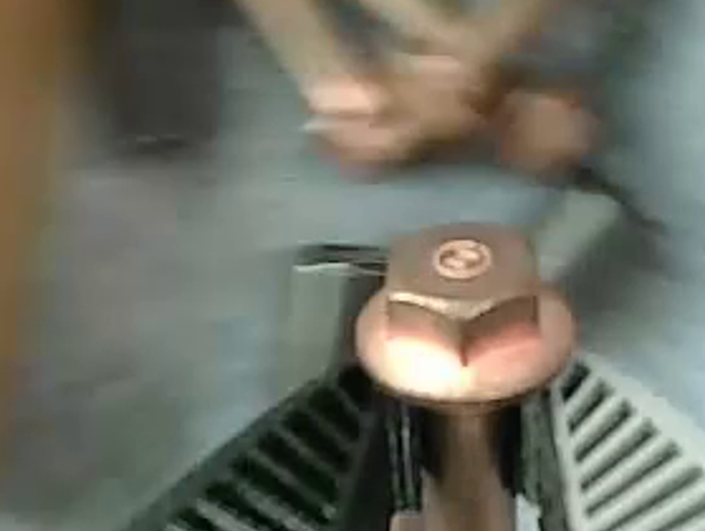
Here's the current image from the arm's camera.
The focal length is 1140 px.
Query: How far does the camera sit from the surface at column 193, row 46? Reply in plain English.
Result: The distance from the camera to the surface at column 193, row 46 comes out to 8.0 inches.
Query: Camera-to-copper bolt at pixel column 466, row 322 range? Reply in plain English.
Result: From where the picture was taken, the copper bolt at pixel column 466, row 322 is about 4.5 inches away.
Query: Less than 15 inches from the camera: is that where the loose bolts at pixel column 415, row 69 is? Answer yes or no.
Result: yes
